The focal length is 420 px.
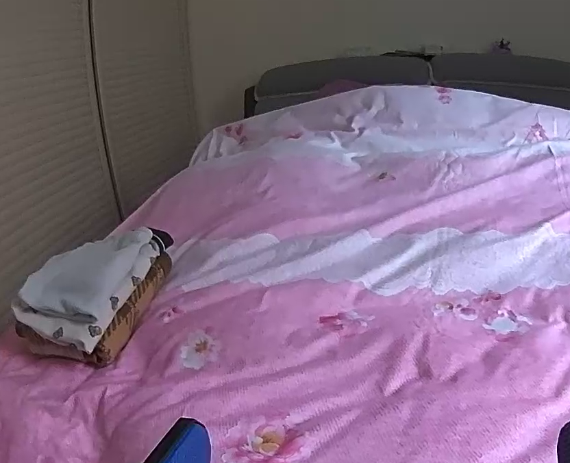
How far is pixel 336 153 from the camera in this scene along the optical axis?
0.918m

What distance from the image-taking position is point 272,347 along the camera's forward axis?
46.9cm

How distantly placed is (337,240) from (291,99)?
1550 mm

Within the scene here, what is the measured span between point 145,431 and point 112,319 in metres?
0.217

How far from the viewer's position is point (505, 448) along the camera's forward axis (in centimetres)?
28.0

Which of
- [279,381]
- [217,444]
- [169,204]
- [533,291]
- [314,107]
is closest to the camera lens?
[217,444]

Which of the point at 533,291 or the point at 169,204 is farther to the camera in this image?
the point at 169,204

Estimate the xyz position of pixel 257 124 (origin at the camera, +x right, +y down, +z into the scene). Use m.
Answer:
(-0.090, -0.316, 1.218)

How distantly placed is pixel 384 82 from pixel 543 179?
4.628 feet

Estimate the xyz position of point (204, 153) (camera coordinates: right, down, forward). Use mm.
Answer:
(-250, -238, 1256)

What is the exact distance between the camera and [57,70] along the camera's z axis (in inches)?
54.67

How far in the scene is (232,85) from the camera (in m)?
2.449

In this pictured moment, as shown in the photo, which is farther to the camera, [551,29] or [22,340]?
[551,29]

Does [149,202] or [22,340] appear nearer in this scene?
[22,340]

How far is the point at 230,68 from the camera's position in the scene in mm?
2417

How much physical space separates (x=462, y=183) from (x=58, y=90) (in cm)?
147.7

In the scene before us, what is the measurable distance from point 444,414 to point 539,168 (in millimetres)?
587

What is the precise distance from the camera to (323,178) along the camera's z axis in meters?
0.850

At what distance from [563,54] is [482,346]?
2.294 metres

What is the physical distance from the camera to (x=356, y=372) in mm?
412

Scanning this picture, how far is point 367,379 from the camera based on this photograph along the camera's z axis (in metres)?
0.398

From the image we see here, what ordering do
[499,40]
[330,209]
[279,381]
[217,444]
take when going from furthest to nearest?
[499,40] > [330,209] > [279,381] > [217,444]

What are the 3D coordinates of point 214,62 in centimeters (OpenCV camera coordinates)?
(-47.3, -103.6, 242.7)
